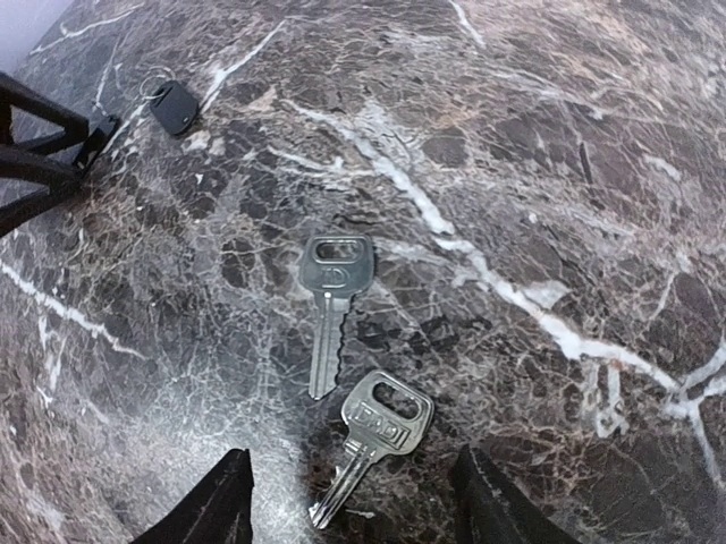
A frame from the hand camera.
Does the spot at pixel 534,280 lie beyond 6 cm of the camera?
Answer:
Yes
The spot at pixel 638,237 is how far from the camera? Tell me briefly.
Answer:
Somewhere near 10.0 cm.
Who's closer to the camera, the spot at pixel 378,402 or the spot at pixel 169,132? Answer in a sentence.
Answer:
The closer one is the spot at pixel 378,402.
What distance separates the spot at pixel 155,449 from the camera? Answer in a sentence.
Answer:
It's roughly 12.3 cm from the lens.
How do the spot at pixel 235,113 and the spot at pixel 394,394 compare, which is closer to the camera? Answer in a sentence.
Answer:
The nearer one is the spot at pixel 394,394.
